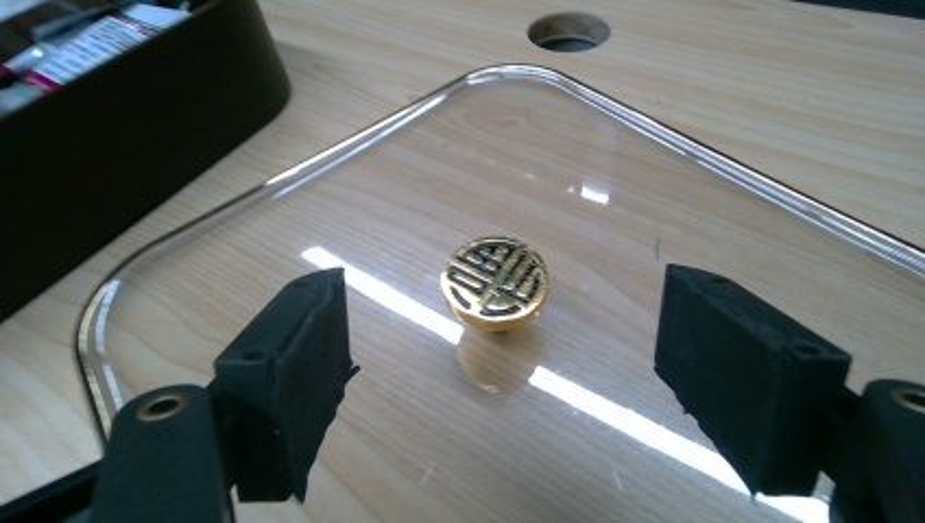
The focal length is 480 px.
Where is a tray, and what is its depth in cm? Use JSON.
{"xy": [522, 426], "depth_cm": 14.8}
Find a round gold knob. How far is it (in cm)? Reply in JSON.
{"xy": [491, 277], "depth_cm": 15.1}
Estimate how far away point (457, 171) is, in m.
0.223
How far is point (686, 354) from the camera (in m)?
0.088
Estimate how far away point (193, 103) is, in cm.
22.0
